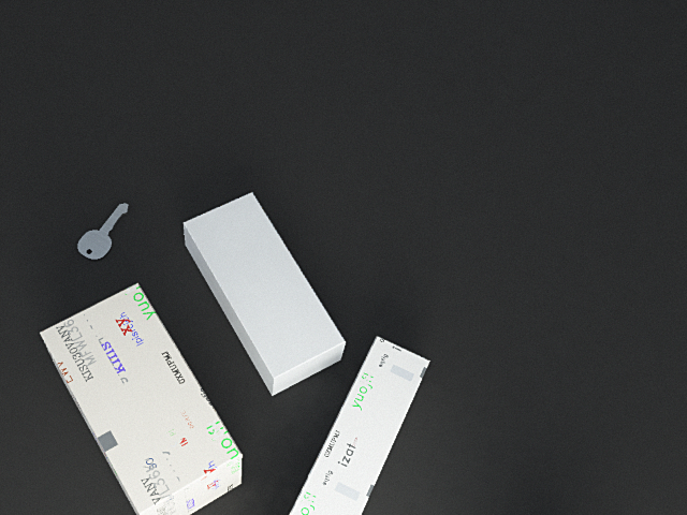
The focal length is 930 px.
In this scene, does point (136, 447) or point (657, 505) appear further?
point (657, 505)

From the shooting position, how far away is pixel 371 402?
1.902 feet

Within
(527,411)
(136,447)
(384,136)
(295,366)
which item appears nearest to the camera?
(136,447)

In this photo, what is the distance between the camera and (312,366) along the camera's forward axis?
61.3cm

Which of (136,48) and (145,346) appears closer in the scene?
(145,346)

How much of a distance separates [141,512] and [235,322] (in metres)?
0.153

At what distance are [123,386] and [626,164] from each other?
43.0 cm

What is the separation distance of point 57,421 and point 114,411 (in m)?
0.085

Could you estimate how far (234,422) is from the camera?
609 mm

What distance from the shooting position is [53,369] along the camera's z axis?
2.009ft

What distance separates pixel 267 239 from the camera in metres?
0.635

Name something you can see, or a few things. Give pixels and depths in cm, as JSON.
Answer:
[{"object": "block", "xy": [263, 293], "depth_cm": 61.6}, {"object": "key", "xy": [101, 237], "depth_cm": 65.6}, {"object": "box", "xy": [144, 406], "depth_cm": 53.6}]

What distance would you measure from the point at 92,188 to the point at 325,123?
0.183m

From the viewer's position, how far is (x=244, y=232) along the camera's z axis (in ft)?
2.085

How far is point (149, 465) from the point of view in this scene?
52.1cm

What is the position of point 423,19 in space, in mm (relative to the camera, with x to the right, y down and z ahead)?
(67, -200, 784)

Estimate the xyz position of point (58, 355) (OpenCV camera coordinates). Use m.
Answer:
(-0.166, 0.057, 0.544)

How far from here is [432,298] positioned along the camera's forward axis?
665 millimetres
